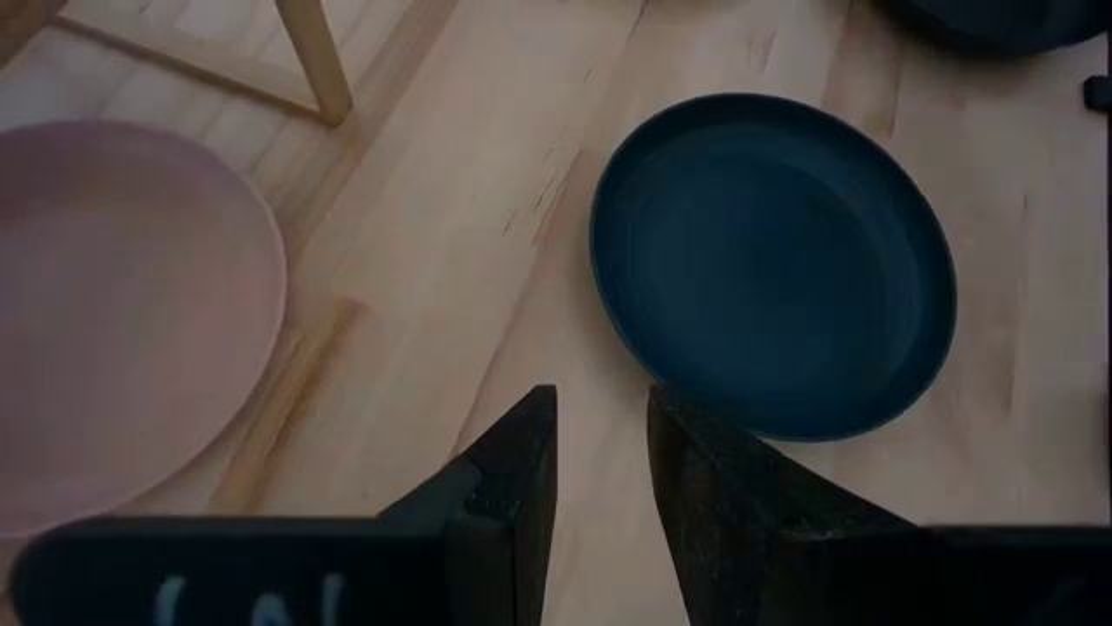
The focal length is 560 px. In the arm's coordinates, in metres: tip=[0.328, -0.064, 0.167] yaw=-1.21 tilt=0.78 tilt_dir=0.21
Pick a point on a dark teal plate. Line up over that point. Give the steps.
Dark teal plate: at (774, 263)
Where the gripper would land: (531, 508)
Offset right in the image ≈ 0.132 m
Offset up in the image ≈ 0.129 m
Image right, in the arm's axes = (cos(yaw), sin(yaw)) = (cos(-1.21), sin(-1.21)) = (0.353, -0.936)
Image up, in the arm's axes = (-sin(yaw), cos(yaw)) = (0.936, 0.353)
Move = offset right · image right + offset up · image up = 0.132 · (0.353, -0.936) + 0.129 · (0.936, 0.353) = (0.167, -0.078) m
Goal = tip + move = (0.328, -0.064) + (0.167, -0.078) = (0.495, -0.142) m
Length of the move = √(0.167² + (-0.078)²) = 0.184 m
Lined up to begin with (within 0.02 m)? 0.184 ≥ 0.02, so no
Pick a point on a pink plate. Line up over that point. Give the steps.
Pink plate: at (120, 313)
Where the gripper would land: (531, 508)
Offset right in the image ≈ -0.202 m
Offset up in the image ≈ 0.087 m
Image right, in the arm's axes = (cos(yaw), sin(yaw)) = (cos(-1.21), sin(-1.21)) = (0.353, -0.936)
Image up, in the arm's axes = (-sin(yaw), cos(yaw)) = (0.936, 0.353)
Move = offset right · image right + offset up · image up = -0.202 · (0.353, -0.936) + 0.087 · (0.936, 0.353) = (0.010, 0.220) m
Goal = tip + move = (0.328, -0.064) + (0.010, 0.220) = (0.338, 0.156) m
Length of the move = √(0.010² + 0.220²) = 0.220 m
Lined up to begin with (within 0.02 m)? 0.220 ≥ 0.02, so no
